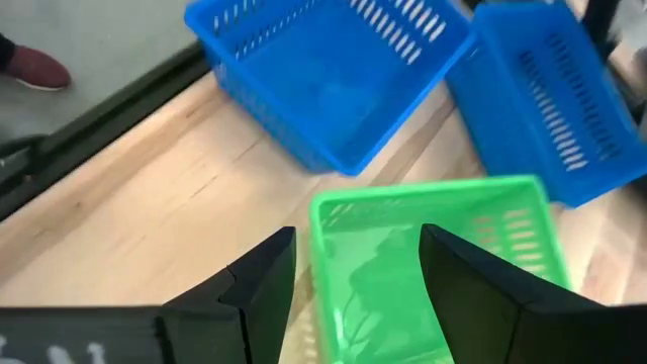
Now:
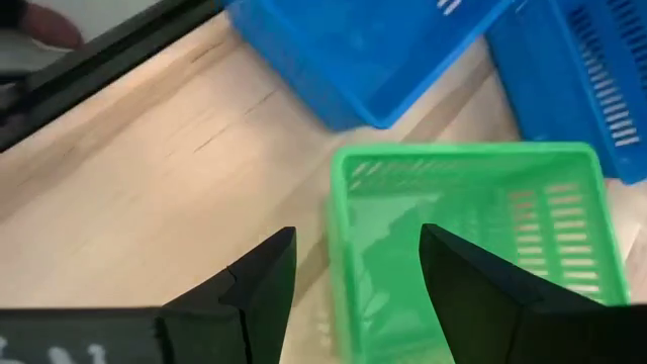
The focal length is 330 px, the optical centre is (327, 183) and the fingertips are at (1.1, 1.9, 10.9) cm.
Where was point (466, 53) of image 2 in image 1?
[428, 97]
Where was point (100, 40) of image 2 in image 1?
[107, 103]
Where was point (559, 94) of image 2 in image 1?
[512, 128]
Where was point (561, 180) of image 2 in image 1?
[514, 208]
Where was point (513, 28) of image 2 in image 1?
[468, 73]
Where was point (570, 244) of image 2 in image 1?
[528, 263]
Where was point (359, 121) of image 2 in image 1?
[333, 168]
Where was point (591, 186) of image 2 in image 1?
[539, 212]
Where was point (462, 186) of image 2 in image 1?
[428, 217]
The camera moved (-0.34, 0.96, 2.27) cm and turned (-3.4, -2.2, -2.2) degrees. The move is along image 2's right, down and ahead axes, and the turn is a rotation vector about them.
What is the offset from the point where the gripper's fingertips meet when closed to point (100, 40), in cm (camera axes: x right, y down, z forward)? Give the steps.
Same point in image 1: (107, 103)
Lens distortion: small
With the camera's turn undone = (107, 103) rotated by (3.4, 2.2, 2.2) degrees = (125, 76)
Parallax in y = 76 - 40 = 36 px
Pixels from centre = 76 - 183 = -107 px
Depth = (focal length × move down - pixels from centre × move ahead) / parallax = (330 × 0.96 - (-107) × 2.27) / 36 = (316.8 - (-242.89)) / 36 = 559.69 / 36 = 15.5 cm
Right of the camera ≈ -10.8 cm
Down from the camera ≈ -6.9 cm
Offset = (right, down, depth) - fingertips = (-10.8, -6.9, 15.5) - (1.1, 1.9, 10.9) = (-11.9, -8.8, 4.6) cm
Between the fingers? no
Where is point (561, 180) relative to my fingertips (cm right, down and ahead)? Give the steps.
Same point in image 1: (514, 208)
Lens distortion: small
With the camera's turn undone = (514, 208) rotated by (3.4, 2.2, 2.2) degrees = (530, 196)
Parallax in x = 530 - 561 = -31 px
Pixels from centre = 530 - 327 = 203 px
Depth = (focal length × move right - pixels from centre × move ahead) / parallax = (330 × (-0.34) - 203 × 2.27) / (-31) = (-112.2 - 460.81) / (-31) = -573.01 / (-31) = 18.5 cm
Right of the camera ≈ 13.3 cm
Down from the camera ≈ -0.2 cm
Offset = (right, down, depth) - fingertips = (13.3, -0.2, 18.5) - (1.1, 1.9, 10.9) = (12.2, -2.1, 7.6) cm
Between the fingers? no
